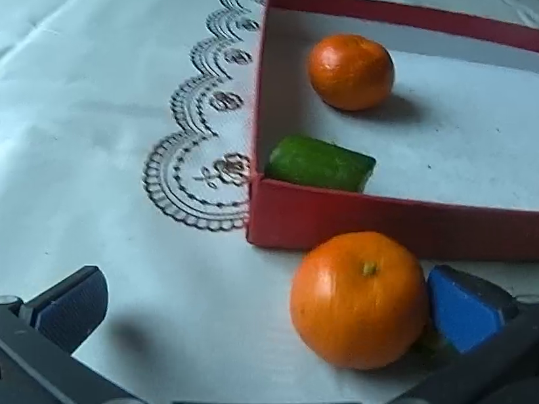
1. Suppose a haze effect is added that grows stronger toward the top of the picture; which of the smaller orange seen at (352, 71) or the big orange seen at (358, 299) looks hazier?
The smaller orange
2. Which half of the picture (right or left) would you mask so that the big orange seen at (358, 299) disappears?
Right
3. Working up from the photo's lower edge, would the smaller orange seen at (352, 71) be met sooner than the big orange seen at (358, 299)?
No
